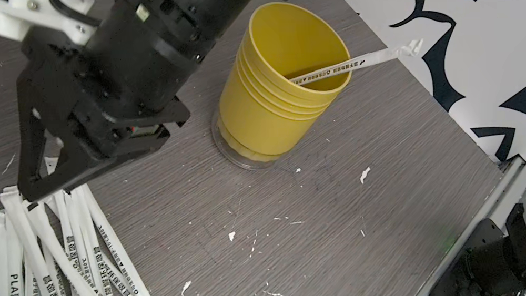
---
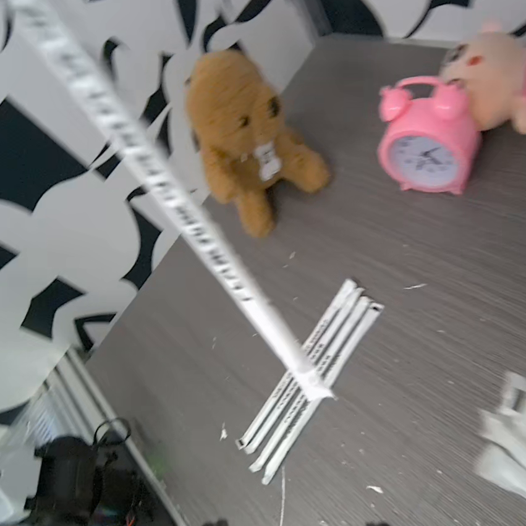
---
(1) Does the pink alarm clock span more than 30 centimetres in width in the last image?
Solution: No.
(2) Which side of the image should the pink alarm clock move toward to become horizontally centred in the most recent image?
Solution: left
